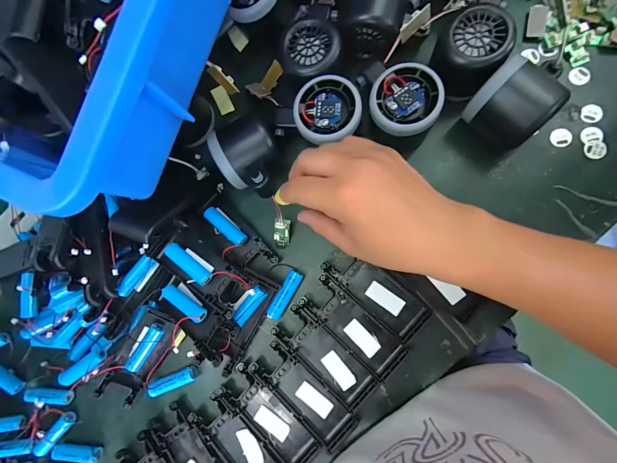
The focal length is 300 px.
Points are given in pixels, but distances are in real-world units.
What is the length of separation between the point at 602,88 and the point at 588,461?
29.1 centimetres

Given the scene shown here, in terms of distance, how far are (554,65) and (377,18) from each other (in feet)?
0.495

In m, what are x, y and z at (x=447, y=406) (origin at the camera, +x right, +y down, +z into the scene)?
(0.110, 0.138, 0.237)

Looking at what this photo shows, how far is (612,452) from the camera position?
17.1cm

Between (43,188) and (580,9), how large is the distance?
0.430 meters

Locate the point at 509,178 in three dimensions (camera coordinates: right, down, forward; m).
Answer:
(0.182, -0.048, 0.272)

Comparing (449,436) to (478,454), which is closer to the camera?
(478,454)

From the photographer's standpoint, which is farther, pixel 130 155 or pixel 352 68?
pixel 352 68

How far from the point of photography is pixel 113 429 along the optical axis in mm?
316

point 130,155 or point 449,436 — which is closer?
point 130,155

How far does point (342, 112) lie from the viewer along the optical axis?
257 millimetres

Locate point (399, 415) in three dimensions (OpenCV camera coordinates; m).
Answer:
(0.076, 0.154, 0.253)

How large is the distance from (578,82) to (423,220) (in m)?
0.235

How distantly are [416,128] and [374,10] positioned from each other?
11.3 centimetres

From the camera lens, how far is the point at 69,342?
31.5 cm

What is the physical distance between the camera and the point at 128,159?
0.581ft

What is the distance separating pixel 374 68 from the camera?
26.9 cm

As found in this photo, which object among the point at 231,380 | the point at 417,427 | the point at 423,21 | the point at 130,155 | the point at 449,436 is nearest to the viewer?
the point at 130,155

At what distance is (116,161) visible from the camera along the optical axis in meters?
0.166

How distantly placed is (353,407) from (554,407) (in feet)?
0.501

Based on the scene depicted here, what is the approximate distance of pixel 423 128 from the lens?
0.242 meters

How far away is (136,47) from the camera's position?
0.147 metres

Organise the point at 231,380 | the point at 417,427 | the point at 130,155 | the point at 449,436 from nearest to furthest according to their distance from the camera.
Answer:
1. the point at 130,155
2. the point at 449,436
3. the point at 417,427
4. the point at 231,380
